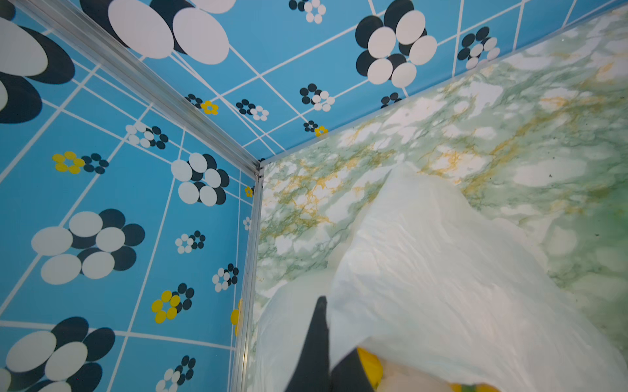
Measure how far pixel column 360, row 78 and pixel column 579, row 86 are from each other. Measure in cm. I'd say 37.1 centimeters.
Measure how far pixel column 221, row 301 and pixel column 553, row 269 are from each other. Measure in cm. I'd say 56.9 centimeters.
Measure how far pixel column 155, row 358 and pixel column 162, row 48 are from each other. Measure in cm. I'd say 49.8 centimeters.
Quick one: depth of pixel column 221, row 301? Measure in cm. The depth is 47.4 centimeters.
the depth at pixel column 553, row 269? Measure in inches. Pixel column 553, row 269 sits about 11.0 inches away.
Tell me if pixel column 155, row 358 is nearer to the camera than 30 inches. yes
